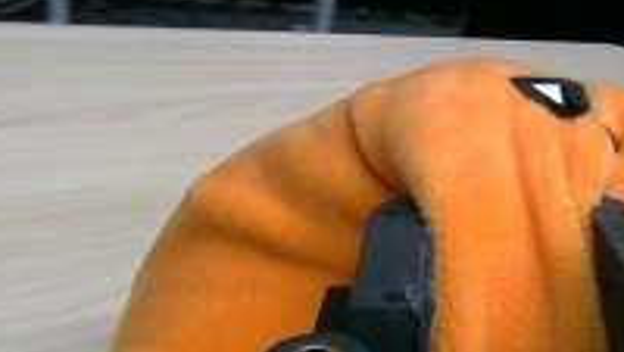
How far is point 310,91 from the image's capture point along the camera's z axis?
1.379ft

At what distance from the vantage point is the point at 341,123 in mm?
121

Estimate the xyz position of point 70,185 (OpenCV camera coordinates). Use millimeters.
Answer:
(-97, 4, 304)

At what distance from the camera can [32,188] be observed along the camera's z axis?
299mm

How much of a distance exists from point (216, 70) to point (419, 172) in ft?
1.123

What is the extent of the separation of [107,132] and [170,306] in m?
0.241

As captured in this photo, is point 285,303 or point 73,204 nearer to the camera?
point 285,303

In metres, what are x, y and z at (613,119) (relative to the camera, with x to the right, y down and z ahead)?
(0.054, -0.010, 0.114)

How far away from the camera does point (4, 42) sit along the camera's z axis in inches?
15.95

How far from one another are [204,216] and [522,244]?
0.193 ft

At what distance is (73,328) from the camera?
23.7 cm

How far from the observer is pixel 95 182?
0.308 m

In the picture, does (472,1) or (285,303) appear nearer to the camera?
(285,303)

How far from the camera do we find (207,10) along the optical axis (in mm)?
2193

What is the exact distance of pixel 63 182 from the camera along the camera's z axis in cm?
30.5

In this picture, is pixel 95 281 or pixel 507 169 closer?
pixel 507 169

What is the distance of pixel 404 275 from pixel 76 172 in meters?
0.258

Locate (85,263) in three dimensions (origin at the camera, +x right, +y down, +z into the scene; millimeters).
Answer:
(-80, 32, 265)

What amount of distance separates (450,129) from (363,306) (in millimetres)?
37

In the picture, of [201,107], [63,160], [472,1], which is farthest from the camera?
[472,1]

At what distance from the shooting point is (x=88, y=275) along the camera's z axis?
0.854ft

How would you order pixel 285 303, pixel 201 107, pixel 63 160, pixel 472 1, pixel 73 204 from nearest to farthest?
pixel 285 303, pixel 73 204, pixel 63 160, pixel 201 107, pixel 472 1

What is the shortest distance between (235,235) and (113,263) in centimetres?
16.0
